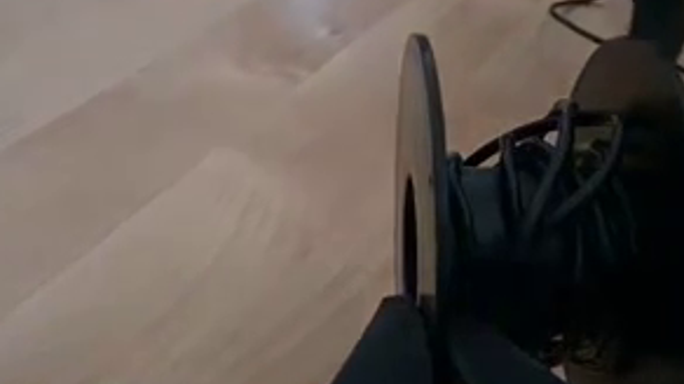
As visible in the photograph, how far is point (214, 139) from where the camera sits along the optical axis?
22.5 cm

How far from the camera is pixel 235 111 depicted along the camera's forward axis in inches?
9.29

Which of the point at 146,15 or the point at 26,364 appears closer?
the point at 26,364

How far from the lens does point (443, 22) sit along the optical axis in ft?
0.98

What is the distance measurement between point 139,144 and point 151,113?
1.5cm

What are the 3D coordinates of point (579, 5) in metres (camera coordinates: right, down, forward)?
(0.103, -0.081, 0.326)

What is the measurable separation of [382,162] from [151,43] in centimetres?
9.3

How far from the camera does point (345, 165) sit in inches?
8.77

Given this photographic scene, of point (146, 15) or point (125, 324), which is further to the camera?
point (146, 15)

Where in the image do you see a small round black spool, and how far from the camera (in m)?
(551, 247), 0.112 m

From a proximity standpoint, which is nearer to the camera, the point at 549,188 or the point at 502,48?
the point at 549,188

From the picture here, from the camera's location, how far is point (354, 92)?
0.25m

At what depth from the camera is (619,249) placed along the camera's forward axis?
0.11 m

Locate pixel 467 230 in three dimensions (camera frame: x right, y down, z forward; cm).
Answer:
(1.8, 0.6, 11.1)

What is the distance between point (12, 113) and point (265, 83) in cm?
7.7

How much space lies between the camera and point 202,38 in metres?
0.27

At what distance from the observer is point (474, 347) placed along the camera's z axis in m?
0.09
